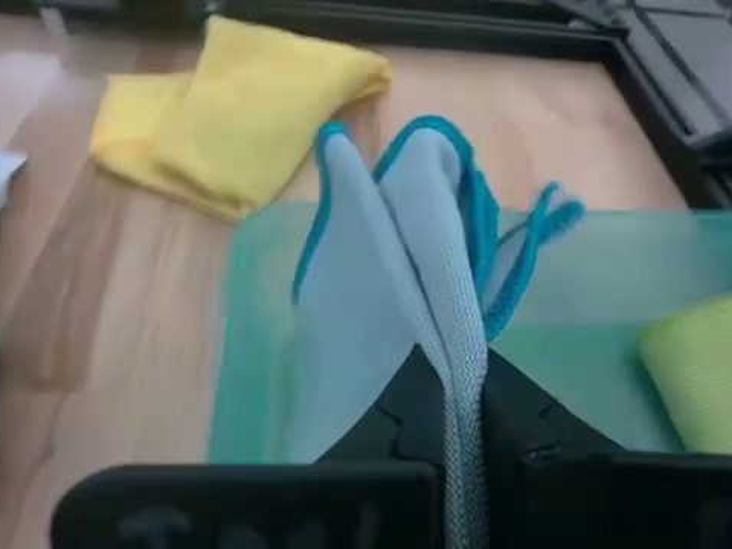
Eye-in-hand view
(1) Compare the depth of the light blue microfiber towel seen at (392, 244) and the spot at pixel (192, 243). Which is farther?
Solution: The spot at pixel (192, 243).
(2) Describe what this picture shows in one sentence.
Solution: A black gripper holds a light blue cloth with teal edging above a wooden surface, with a translucent green container or mat, a folded yellow cloth and a green cloth nearby.
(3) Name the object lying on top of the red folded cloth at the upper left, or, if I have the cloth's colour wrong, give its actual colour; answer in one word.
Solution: Yellow
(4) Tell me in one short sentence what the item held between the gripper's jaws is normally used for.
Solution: It is a cloth, normally used for wiping and cleaning surfaces.
